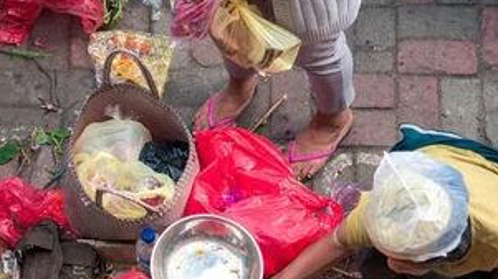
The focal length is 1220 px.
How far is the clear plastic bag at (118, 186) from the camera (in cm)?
466.8
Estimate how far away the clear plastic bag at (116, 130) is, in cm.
476.6
